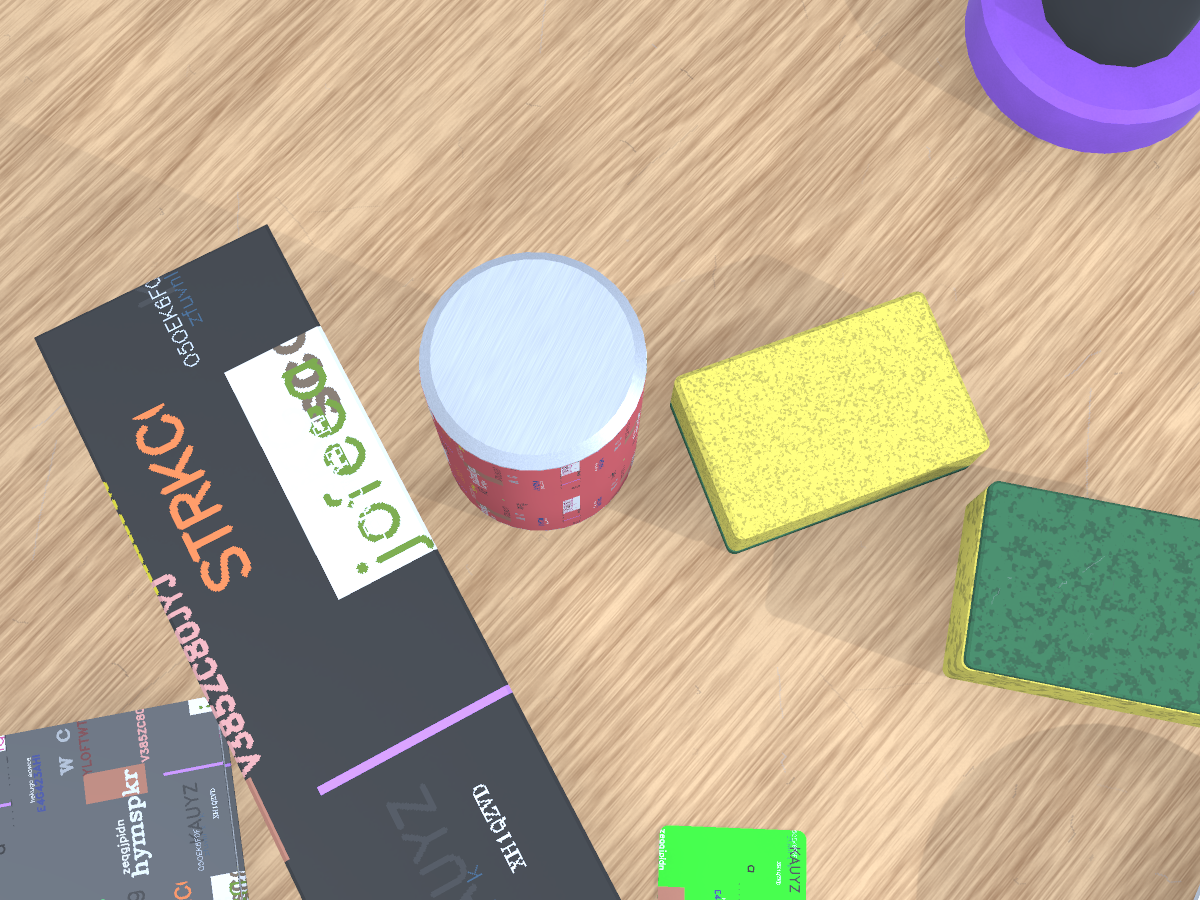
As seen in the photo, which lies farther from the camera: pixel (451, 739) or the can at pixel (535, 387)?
The can at pixel (535, 387).
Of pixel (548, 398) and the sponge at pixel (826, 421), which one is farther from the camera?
The sponge at pixel (826, 421).
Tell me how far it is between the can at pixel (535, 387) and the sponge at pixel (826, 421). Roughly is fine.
Approx. 13 cm.
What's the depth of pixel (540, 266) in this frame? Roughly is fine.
Approx. 51 cm.
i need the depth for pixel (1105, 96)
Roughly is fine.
Approx. 61 cm.
